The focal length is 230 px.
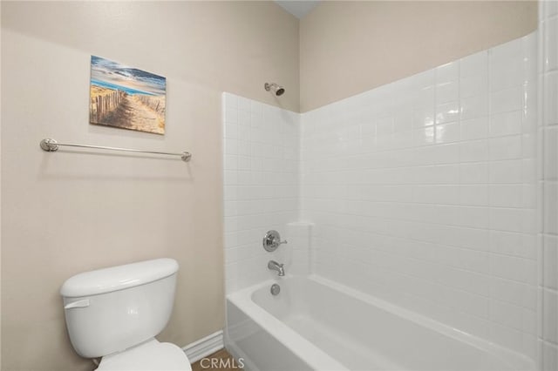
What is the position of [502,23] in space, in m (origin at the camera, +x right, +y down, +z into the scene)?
(1.01, -0.73, 1.05)

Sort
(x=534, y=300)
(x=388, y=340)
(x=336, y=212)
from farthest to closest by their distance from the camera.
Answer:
1. (x=336, y=212)
2. (x=388, y=340)
3. (x=534, y=300)

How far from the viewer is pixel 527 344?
991 mm

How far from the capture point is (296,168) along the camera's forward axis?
1.98m

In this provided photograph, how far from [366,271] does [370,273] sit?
0.10 feet

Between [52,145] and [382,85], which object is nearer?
[52,145]

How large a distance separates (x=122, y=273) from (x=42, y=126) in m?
0.74

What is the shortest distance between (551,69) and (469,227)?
3.00ft

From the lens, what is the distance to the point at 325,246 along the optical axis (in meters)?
1.81

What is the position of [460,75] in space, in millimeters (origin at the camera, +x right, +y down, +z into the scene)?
(903, -548, 1152)

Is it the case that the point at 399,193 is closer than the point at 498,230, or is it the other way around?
the point at 498,230

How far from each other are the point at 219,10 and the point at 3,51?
115cm

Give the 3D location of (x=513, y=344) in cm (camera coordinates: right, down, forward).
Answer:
(104, 70, 103)

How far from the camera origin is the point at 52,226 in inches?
40.7

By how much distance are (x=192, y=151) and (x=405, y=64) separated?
1.39 metres

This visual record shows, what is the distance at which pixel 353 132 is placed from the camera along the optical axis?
5.31 ft

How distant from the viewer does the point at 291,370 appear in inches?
41.3

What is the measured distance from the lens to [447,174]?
1.19 metres

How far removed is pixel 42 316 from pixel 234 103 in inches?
58.6

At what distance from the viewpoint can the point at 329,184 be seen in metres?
1.79

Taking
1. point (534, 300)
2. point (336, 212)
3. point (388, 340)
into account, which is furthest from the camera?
point (336, 212)

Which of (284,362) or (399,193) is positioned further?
(399,193)

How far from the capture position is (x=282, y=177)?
1.88 metres
